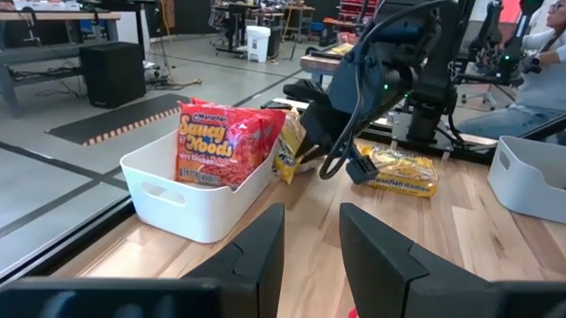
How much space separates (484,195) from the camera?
20.51 inches

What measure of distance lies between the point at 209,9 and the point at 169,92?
2.940 m

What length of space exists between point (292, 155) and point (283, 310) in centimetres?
25.0

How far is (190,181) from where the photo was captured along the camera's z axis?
46.4cm

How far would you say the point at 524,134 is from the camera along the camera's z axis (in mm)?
590

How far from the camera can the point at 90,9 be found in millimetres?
3351

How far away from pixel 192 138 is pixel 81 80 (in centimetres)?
399.8

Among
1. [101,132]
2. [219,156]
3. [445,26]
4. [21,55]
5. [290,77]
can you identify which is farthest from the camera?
[290,77]

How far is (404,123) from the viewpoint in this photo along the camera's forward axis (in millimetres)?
734

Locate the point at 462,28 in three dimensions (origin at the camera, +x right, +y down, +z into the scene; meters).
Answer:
(0.314, -0.228, 0.533)

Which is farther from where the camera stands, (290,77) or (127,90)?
(290,77)

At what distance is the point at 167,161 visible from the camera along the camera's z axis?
1.452 feet

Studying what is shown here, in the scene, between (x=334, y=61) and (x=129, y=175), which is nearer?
(x=129, y=175)

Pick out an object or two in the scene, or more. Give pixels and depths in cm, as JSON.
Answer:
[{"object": "white tub", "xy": [187, 196], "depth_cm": 33.0}, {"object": "red-orange packets", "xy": [223, 142], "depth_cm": 43.0}]

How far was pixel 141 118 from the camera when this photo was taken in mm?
3060

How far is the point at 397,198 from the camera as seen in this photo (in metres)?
0.489

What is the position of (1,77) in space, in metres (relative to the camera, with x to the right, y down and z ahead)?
(-2.537, -0.736, 2.802)

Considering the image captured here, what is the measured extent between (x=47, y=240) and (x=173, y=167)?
1.465 m
